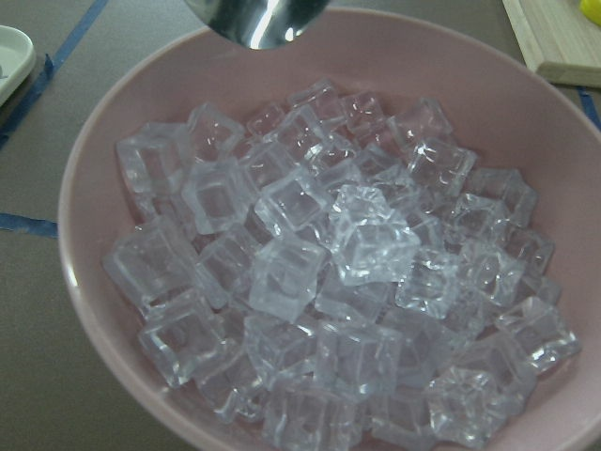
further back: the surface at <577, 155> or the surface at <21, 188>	The surface at <21, 188>.
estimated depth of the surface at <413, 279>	173 millimeters.
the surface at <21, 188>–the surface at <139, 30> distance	162 millimeters.
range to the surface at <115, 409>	193 millimeters.
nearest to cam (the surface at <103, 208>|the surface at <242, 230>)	The surface at <103, 208>.
